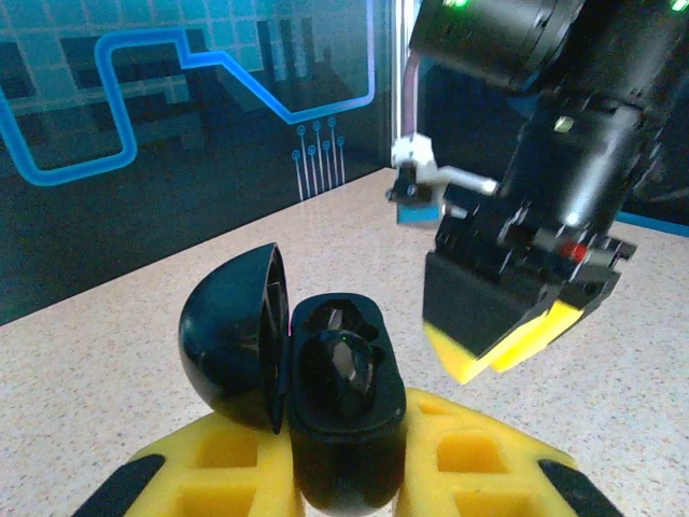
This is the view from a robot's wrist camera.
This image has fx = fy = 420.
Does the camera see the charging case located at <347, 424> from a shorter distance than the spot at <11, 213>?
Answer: yes
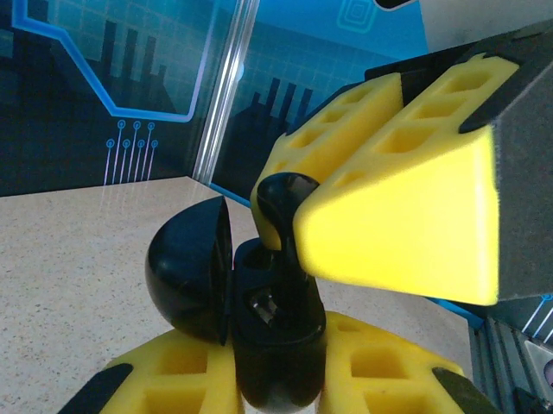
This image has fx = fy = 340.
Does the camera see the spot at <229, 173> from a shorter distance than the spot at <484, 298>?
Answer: no
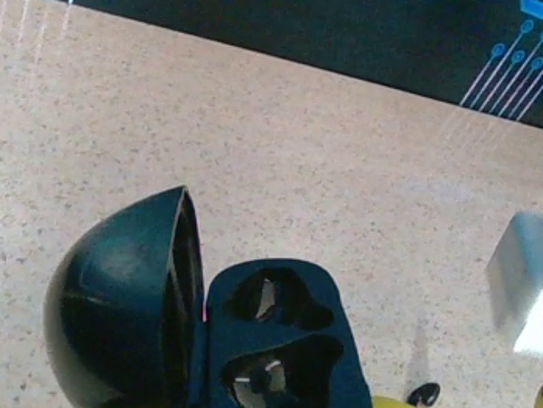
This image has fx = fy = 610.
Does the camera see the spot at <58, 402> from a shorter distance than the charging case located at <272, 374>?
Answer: no
